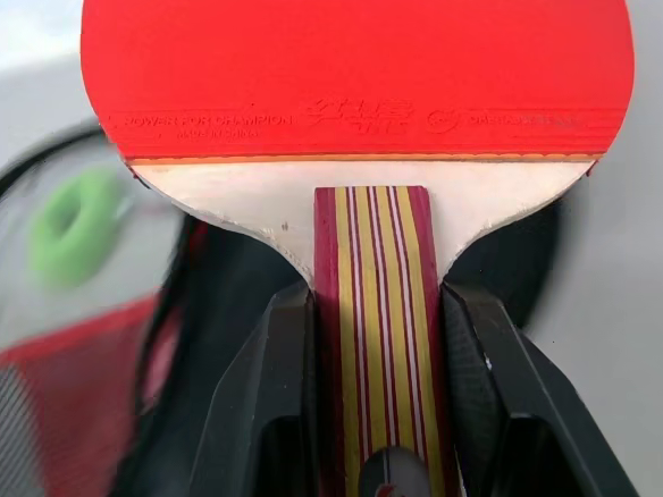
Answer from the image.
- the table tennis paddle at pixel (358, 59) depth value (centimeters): 11
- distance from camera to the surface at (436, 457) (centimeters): 7
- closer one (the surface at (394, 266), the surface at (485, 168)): surface at (394, 266)
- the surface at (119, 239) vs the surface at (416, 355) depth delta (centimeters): 18
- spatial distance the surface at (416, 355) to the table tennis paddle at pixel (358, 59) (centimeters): 7
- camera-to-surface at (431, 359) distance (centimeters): 8
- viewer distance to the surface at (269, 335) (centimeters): 7
